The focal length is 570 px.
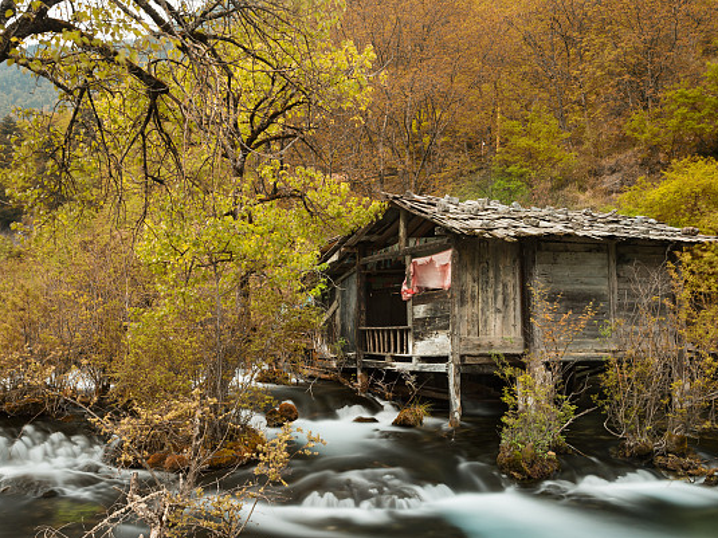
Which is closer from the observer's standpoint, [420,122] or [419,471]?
[419,471]

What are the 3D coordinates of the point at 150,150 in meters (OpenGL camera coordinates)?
(-3.41, 1.92, -9.15)

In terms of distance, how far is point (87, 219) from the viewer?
7411 mm

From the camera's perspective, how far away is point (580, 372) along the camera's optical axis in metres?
15.2

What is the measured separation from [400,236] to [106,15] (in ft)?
33.9

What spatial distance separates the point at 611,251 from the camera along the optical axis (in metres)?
13.5

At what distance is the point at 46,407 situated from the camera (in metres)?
11.6

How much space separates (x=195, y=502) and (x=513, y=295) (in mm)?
9835

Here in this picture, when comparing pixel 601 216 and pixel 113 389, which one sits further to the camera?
pixel 601 216

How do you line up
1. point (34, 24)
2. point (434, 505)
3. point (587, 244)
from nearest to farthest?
point (34, 24)
point (434, 505)
point (587, 244)

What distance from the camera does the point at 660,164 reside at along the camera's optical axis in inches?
1036

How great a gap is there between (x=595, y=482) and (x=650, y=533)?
179 centimetres

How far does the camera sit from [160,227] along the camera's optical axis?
939 cm

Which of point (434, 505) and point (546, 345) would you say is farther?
point (546, 345)

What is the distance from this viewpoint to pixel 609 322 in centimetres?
1304

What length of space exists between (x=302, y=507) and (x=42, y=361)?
23.1ft

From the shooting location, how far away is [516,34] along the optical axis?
31.5m

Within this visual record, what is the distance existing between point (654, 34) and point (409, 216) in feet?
71.1

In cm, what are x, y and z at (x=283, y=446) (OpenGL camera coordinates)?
(-70, -164, -514)

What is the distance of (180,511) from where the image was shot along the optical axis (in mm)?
4279

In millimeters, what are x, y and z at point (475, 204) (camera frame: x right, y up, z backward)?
(2677, 1472, -13320)

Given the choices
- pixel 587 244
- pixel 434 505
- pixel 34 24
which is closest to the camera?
pixel 34 24

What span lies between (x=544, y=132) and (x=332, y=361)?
51.5 feet
